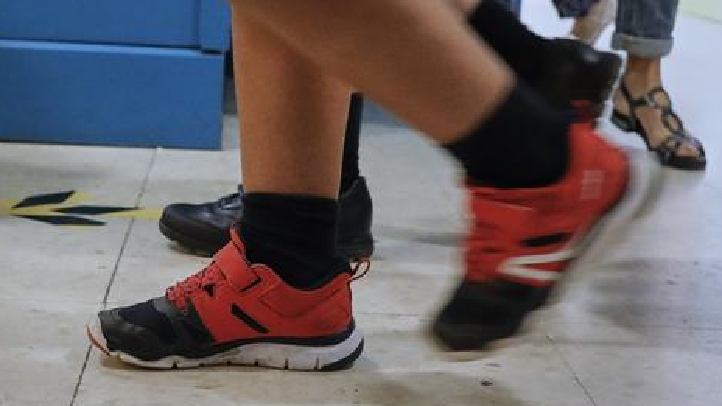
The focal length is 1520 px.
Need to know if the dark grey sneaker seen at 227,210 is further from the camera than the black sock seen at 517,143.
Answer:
Yes
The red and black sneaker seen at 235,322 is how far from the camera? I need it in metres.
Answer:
1.24 metres
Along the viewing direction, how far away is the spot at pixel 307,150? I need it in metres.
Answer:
1.24 metres
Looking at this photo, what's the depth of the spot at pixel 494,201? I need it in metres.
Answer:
1.06 metres
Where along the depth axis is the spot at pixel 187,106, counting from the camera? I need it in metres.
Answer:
2.15 metres
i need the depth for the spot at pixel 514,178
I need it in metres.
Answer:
1.05 metres
